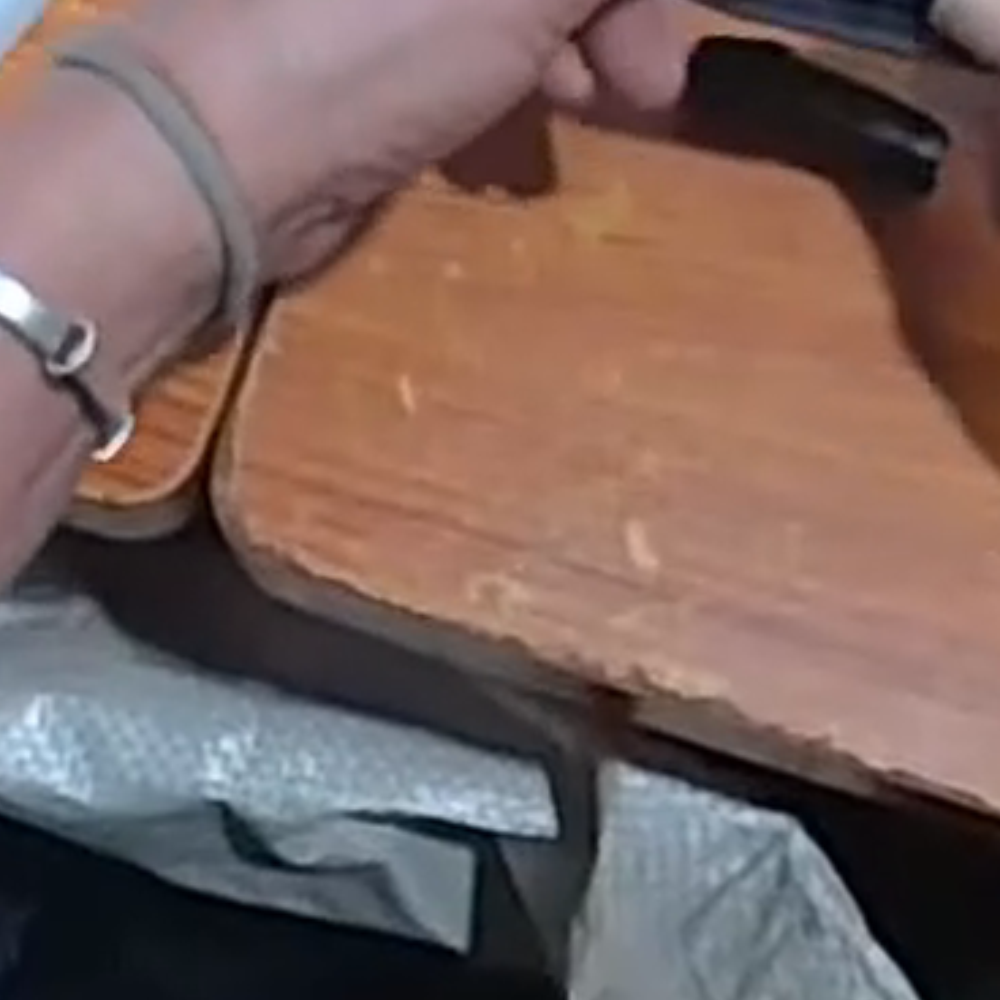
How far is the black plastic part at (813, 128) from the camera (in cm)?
42.1
